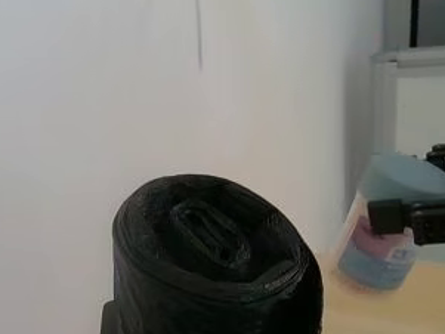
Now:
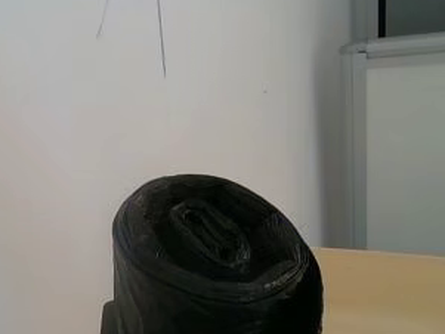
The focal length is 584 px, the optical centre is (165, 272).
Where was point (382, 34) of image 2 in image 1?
[413, 44]
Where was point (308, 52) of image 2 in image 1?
[339, 59]
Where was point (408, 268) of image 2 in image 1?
[434, 275]
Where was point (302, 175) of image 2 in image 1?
[328, 181]
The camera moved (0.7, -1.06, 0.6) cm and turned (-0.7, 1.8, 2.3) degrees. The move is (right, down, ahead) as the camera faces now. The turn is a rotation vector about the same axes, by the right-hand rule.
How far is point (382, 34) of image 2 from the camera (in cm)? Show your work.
Match in image 1: (413, 44)
Lens distortion: small
Corrected for the turn = (413, 44) rotated by (0.7, -1.8, -2.3) degrees = (383, 29)
Disparity in y = 29 − 34 = -5 px, too small to triangulate
Depth ≈ 123.8 cm
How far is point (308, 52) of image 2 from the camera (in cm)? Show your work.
Match in image 1: (339, 59)
Lens distortion: small
Corrected for the turn = (339, 59) rotated by (0.7, -1.8, -2.3) degrees = (311, 46)
Disparity in y = 46 − 52 = -6 px, too small to triangulate
Depth ≈ 84.9 cm
